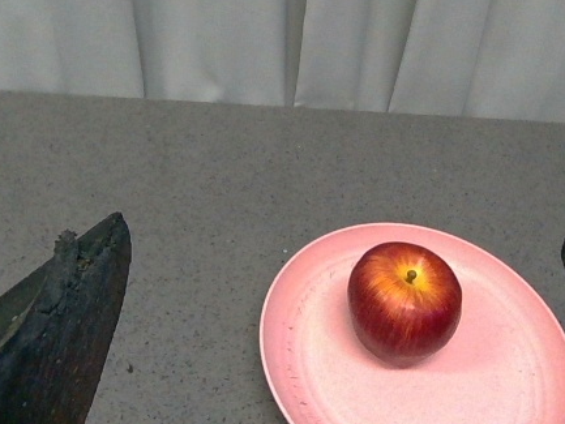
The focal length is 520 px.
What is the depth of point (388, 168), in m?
0.60
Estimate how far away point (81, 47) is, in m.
0.66
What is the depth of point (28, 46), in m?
0.66
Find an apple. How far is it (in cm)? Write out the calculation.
Position in the image: (403, 290)
Edges: (404, 242), (404, 365)
Size in the image = 365 - 242 = 123 px
Real size ≈ 8.6 cm
Distance from the camera = focal length × real size / size in the image = 520 × 8.6 / 123 = 36.4 cm
